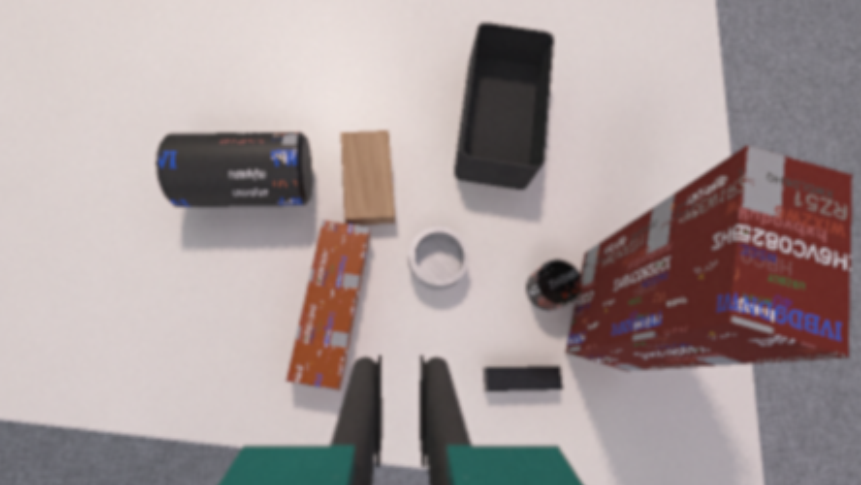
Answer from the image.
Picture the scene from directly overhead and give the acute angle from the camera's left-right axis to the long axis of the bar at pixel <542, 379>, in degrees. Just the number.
2
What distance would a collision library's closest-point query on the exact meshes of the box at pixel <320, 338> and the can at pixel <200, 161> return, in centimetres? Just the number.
2.2
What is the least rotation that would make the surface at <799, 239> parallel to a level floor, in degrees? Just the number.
0
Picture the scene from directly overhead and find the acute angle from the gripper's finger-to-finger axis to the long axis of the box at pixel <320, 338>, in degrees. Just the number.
81
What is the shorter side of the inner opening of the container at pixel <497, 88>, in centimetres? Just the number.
7.3
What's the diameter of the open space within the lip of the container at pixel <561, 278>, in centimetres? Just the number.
3.9
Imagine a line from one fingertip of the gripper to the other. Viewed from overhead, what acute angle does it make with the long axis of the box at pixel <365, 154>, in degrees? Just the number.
86
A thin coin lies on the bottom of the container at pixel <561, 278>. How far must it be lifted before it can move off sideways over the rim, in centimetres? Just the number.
3.0
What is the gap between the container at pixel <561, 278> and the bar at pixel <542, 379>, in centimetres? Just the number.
4.9
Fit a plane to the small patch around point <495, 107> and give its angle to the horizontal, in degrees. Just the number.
0
